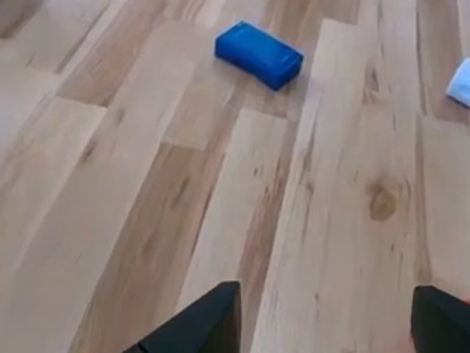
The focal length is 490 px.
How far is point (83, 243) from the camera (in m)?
0.272
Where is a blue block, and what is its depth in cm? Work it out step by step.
Pixel: (252, 50)
Edge pixels: (223, 34), (296, 76)
Apparent size = √((296 - 223)² + (76 - 34)²) = 84 px
Real size ≈ 6.5 cm
Distance from the camera = focal length · real size / apparent size = 490 · 6.5 / 84 = 37.9 cm
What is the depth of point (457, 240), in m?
0.318
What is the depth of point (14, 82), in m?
0.335
